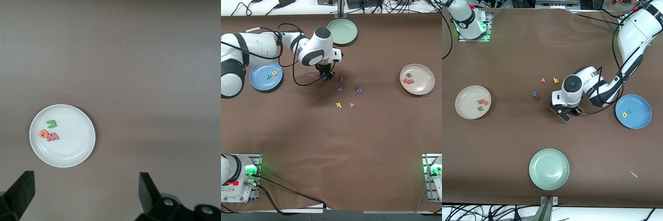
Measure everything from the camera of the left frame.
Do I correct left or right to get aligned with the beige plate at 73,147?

left

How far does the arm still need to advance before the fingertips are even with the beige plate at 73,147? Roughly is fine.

15 inches

